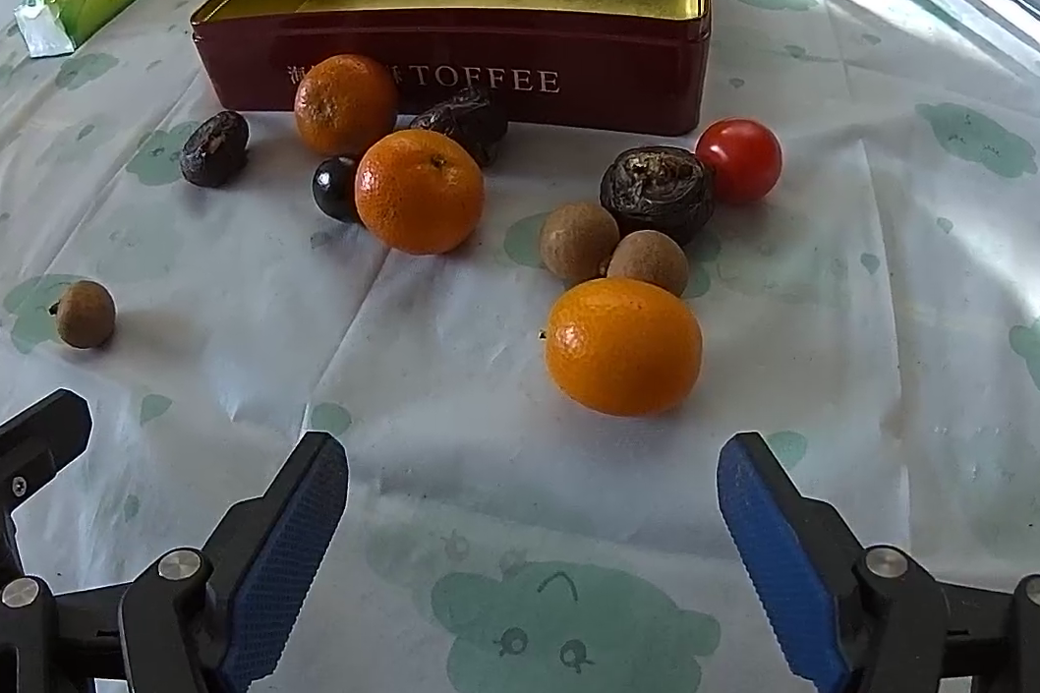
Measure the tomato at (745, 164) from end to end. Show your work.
True size ≈ 3.0 cm
Opposite edges: (724, 119), (761, 199)
Size in the image = sqrt((761 - 724)^2 + (199 - 119)^2) = 88 px
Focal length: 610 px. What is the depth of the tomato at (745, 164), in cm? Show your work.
Distance from the camera = focal length * true size / size in the image = 610 * 3.0 / 88 = 20.8 cm
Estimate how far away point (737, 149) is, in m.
0.191
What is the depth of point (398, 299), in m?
0.190
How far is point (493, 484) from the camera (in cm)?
15.1
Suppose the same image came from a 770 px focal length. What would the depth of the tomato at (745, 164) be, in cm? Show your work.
Distance from the camera = focal length * true size / size in the image = 770 * 3.0 / 88 = 26.2 cm
